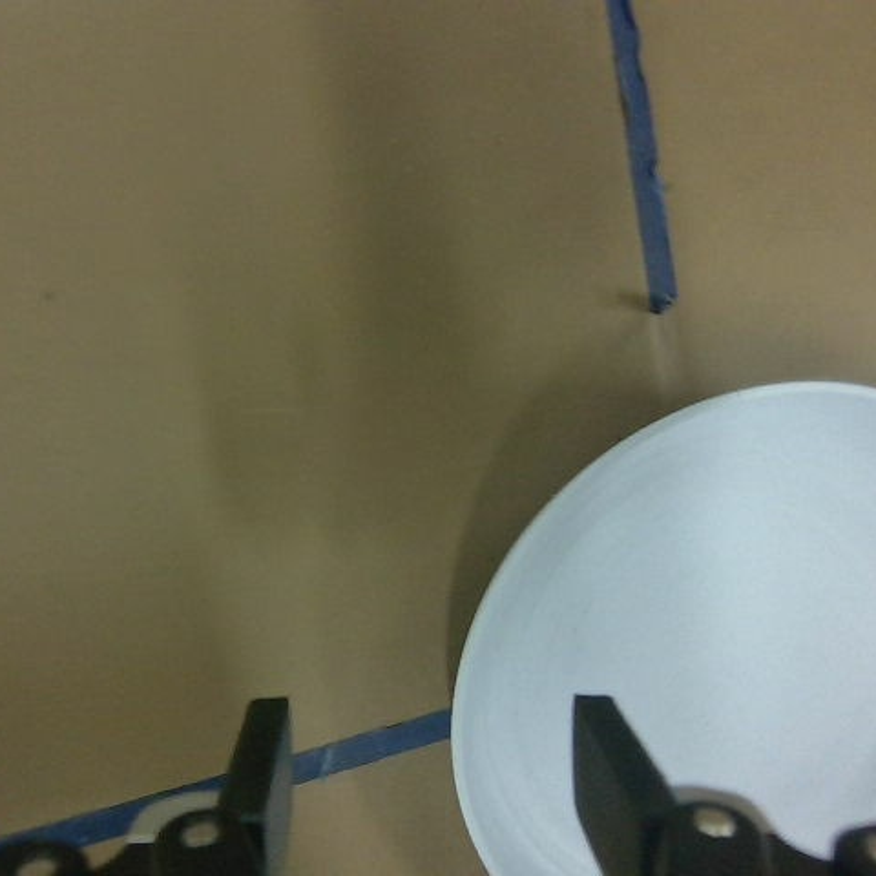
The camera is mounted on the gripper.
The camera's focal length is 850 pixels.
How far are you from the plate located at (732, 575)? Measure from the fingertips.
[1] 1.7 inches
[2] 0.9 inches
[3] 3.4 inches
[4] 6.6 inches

[4]

